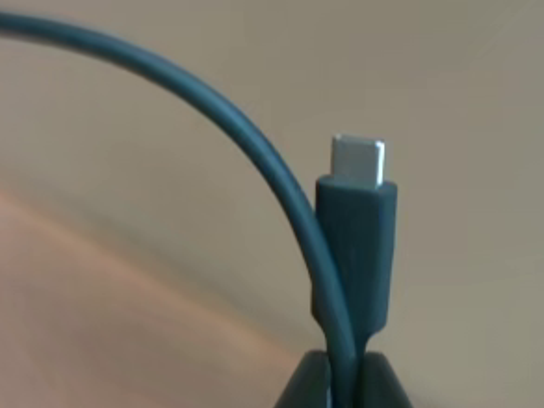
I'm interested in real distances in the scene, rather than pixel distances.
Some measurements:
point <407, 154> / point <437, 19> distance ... 11 cm
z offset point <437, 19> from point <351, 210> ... 25 cm
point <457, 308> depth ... 53 cm
